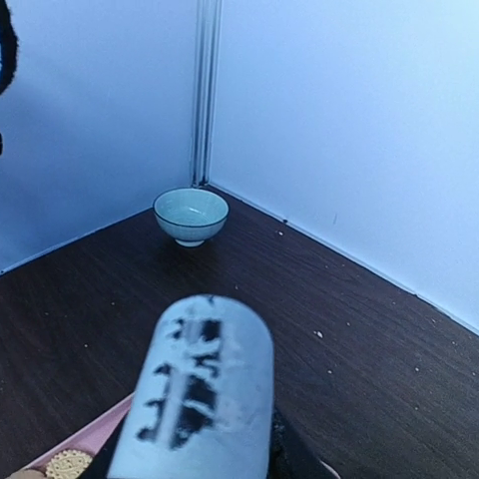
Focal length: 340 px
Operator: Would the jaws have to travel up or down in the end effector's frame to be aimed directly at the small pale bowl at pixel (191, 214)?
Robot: Down.
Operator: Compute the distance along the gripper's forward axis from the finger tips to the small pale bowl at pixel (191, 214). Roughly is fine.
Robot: 44 centimetres.
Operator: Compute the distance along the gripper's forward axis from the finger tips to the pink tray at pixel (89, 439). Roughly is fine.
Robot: 10 centimetres.
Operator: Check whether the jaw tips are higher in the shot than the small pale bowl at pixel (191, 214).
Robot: No.
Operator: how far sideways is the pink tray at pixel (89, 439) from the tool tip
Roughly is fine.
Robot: Left 10 centimetres.
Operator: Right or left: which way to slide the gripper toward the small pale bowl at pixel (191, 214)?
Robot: Left.
